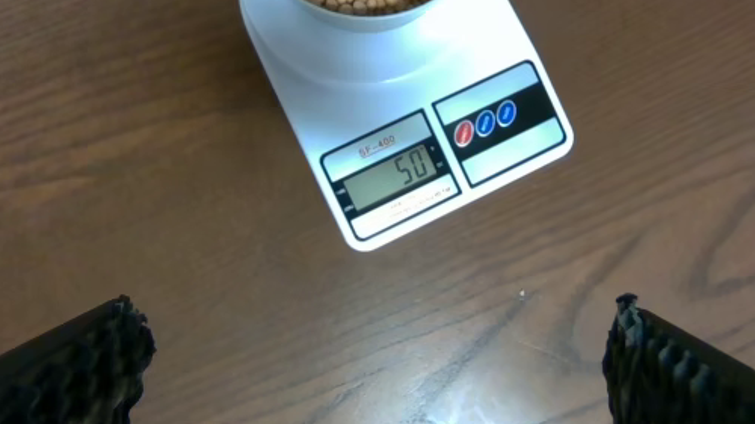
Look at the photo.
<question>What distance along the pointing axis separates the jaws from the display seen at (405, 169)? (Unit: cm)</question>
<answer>18.5 cm.</answer>
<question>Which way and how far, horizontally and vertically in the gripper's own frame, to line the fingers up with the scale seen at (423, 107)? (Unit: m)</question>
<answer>Right: 0.025 m and down: 0.026 m.</answer>
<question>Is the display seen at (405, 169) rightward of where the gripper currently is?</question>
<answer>Yes.</answer>
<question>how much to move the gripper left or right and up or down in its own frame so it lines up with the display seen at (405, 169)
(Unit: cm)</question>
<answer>Right: 1.4 cm and down: 5.8 cm.</answer>
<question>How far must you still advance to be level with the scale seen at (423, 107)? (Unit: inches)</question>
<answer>8.0 in.</answer>
